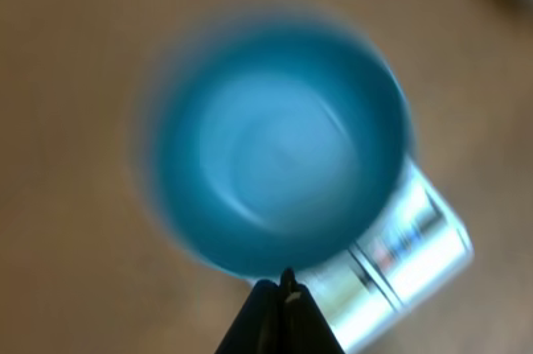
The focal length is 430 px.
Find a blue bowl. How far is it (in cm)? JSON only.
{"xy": [277, 136], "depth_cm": 34.1}
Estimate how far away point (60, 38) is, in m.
0.420
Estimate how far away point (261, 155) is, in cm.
33.8
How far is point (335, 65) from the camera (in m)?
0.310
